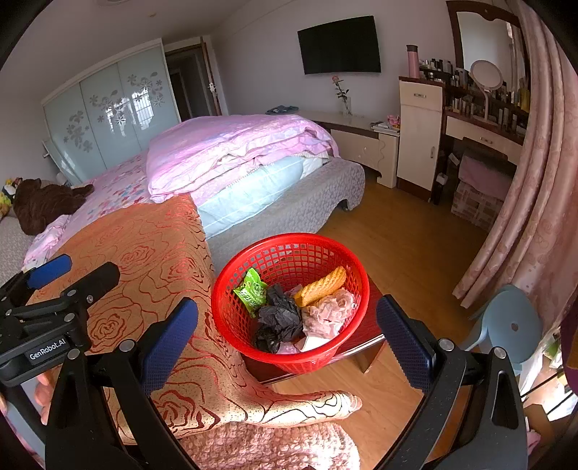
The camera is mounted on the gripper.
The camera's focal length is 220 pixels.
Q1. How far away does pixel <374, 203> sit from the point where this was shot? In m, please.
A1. ~1.321 m

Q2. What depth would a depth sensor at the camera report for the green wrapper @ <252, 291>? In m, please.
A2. ~0.334 m

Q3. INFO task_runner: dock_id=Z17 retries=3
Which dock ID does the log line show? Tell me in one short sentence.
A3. The dock ID is Z17.

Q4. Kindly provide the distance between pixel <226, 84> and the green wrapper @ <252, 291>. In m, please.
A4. ~4.274 m

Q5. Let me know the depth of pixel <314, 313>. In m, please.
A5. ~0.291 m

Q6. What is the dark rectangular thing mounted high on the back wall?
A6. A flat-screen television

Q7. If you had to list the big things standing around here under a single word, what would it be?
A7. Furniture

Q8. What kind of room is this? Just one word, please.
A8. Bedroom

